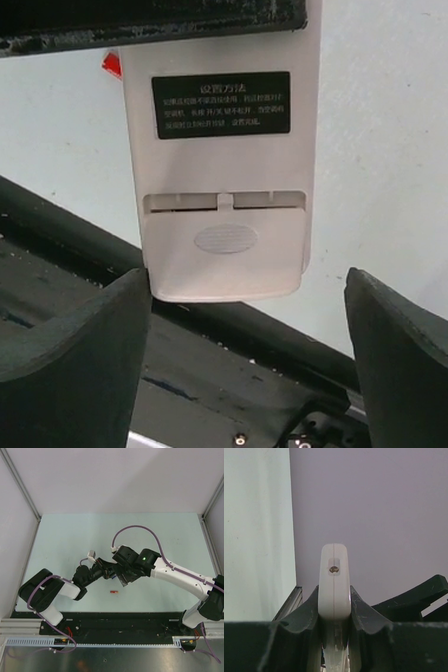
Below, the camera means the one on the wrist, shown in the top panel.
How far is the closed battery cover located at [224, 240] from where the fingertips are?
1.6 centimeters.

